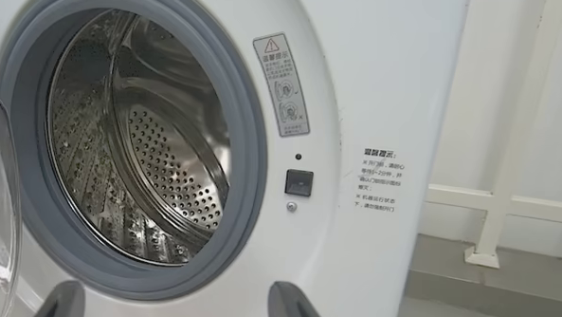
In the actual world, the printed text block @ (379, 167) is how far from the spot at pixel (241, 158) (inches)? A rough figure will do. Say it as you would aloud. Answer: Four inches
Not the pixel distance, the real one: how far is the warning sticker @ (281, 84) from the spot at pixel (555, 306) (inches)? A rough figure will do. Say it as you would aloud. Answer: Thirty-seven inches
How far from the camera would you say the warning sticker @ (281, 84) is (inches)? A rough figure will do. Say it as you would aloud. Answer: Sixteen inches
